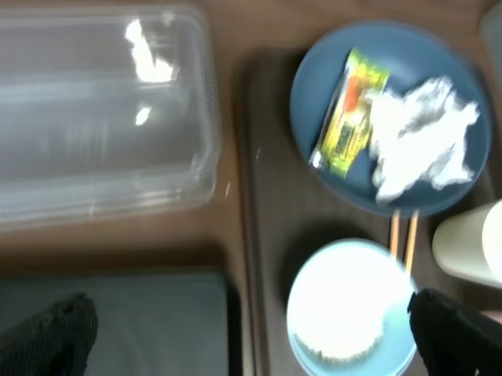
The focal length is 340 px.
In the wrist camera image, the vertical offset of the big dark blue bowl at (402, 48) from the gripper's pointing line is 4.8 cm up.
The big dark blue bowl at (402, 48) lies ahead of the gripper tips, along the gripper axis, by 31.6 cm.
Looking down the gripper's axis, the fingertips are behind the small light blue bowl at (354, 255) by 18.6 cm.
The TCP must translate sideways to align with the big dark blue bowl at (402, 48), by 16.0 cm to the right.
